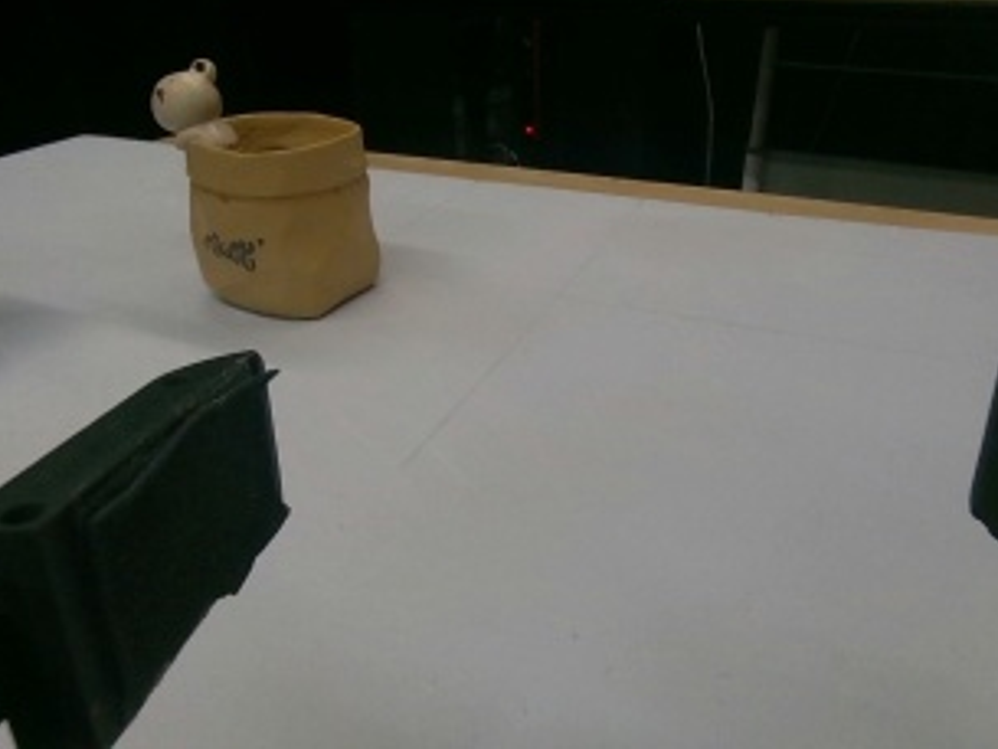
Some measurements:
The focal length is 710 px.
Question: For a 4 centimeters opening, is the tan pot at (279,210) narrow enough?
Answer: no

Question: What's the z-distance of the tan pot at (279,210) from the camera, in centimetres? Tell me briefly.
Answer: That's 29.5 centimeters.

